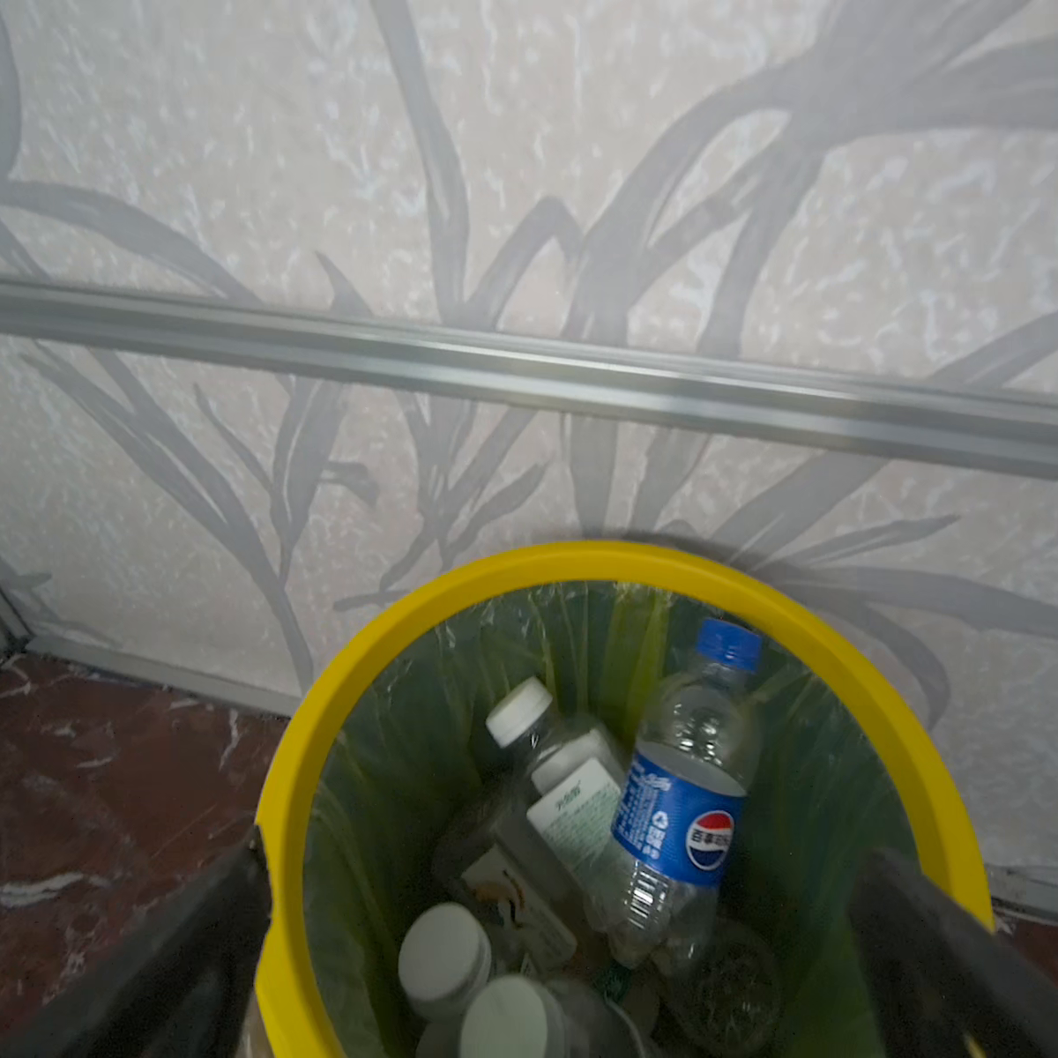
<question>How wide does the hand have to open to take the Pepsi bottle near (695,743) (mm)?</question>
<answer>54mm</answer>
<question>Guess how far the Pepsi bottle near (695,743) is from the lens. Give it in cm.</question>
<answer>Maybe 28.7cm.</answer>
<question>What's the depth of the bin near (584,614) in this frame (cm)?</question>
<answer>The camera is 35.7cm from the bin near (584,614).</answer>
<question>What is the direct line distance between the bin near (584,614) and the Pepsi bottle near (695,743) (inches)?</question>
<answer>They're about 3.9in apart.</answer>
